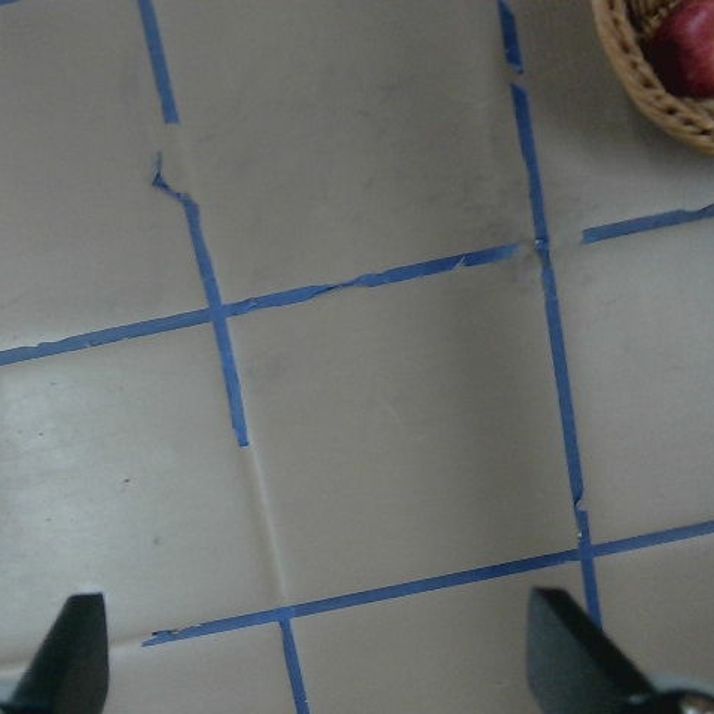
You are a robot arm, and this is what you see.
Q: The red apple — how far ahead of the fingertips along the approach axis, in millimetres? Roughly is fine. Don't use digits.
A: Two hundred seventy millimetres.
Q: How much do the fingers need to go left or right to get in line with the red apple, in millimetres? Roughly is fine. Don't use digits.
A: Two hundred forty-five millimetres to the right.
